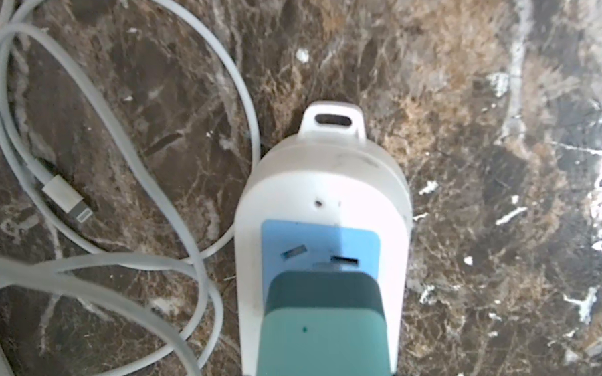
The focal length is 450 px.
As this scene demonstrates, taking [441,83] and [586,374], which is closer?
[441,83]

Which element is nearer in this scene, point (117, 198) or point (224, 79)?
point (224, 79)

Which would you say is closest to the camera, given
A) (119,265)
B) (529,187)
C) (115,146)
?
(529,187)

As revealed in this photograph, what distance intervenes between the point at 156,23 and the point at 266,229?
0.229ft

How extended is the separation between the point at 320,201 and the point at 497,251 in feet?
0.23

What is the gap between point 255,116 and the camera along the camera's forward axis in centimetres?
14.3

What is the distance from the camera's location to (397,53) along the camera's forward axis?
0.13m

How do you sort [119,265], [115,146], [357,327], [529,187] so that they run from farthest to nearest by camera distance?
[119,265] > [115,146] > [529,187] > [357,327]

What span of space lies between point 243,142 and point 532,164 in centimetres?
9.2

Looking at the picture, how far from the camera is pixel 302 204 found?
12.3cm

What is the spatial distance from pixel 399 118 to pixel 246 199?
0.170ft

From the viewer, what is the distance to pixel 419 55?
12.7 cm

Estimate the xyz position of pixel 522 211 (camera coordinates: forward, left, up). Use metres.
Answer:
(0.141, -0.071, -0.006)

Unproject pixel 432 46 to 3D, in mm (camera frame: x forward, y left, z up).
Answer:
(125, -38, 39)

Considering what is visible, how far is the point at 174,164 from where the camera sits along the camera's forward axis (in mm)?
161

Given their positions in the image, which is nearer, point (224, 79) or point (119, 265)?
point (224, 79)

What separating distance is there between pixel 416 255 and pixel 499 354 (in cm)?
5.0

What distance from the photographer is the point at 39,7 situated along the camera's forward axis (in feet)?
0.48

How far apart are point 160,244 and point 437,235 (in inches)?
4.09

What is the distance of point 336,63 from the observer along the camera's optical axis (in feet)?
0.44

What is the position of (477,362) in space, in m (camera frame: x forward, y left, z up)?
(0.173, -0.067, -0.061)

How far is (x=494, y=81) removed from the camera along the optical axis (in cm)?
12.5

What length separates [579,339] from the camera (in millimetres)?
159
